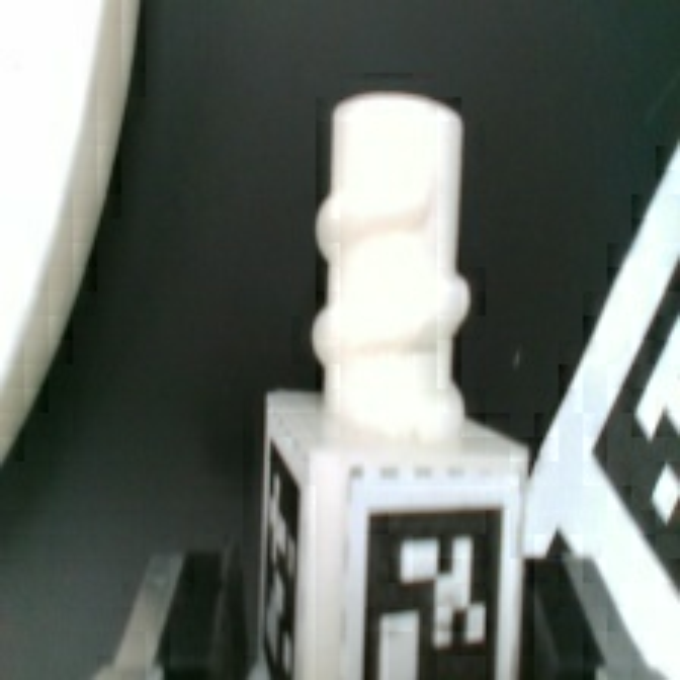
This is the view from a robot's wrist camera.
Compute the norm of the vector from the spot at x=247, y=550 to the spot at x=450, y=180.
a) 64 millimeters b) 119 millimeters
a)
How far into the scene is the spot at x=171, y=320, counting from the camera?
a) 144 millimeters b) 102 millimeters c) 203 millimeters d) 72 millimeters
b)
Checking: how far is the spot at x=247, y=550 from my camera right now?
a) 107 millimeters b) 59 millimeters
a)
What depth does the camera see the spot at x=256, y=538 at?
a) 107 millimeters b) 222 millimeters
a)
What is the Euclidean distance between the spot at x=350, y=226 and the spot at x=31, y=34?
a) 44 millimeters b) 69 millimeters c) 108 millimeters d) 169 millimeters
b)
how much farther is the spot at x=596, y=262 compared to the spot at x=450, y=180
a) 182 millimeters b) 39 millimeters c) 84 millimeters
b)
